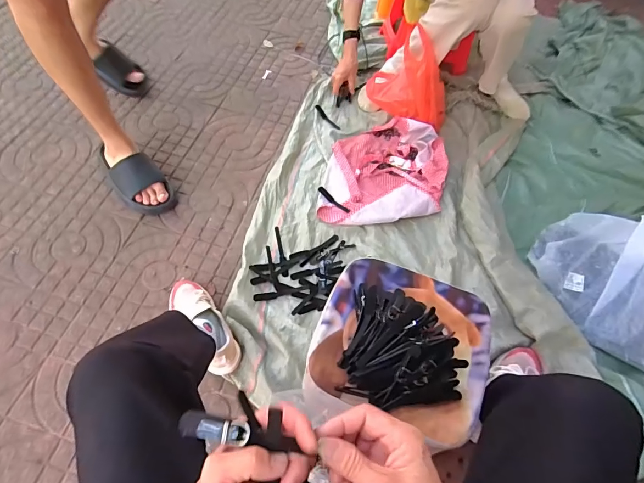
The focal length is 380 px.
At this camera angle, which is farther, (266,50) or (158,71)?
(266,50)

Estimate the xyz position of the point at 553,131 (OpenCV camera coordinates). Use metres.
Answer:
(0.805, -0.384, 1.360)

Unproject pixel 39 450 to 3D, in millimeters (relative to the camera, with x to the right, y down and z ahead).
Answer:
(-535, 395, 695)

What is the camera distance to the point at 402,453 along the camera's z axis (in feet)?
0.929

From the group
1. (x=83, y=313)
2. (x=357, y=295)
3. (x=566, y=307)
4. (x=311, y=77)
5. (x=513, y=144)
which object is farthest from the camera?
(x=311, y=77)

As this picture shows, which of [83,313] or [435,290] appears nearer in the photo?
[435,290]

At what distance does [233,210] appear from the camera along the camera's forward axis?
1057mm

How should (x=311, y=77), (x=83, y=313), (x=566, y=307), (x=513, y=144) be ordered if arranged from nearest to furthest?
(x=83, y=313), (x=566, y=307), (x=513, y=144), (x=311, y=77)

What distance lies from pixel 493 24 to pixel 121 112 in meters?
1.170

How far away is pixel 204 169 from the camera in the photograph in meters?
1.135

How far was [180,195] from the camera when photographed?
3.491 ft

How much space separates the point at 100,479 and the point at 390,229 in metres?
0.856

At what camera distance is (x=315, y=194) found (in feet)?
3.616

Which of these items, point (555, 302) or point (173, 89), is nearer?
point (555, 302)

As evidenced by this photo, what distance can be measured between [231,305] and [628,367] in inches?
35.75

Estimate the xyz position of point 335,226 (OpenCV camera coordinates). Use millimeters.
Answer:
(35, -40, 1045)

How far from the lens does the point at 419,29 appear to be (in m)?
1.157

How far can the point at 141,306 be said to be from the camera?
88.2 centimetres

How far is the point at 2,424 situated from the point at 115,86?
103.6 cm

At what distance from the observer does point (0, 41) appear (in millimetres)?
1431

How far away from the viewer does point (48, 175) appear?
42.10 inches

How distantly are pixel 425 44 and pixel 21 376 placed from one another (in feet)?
4.389

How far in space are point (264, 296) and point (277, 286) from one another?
4.1 cm
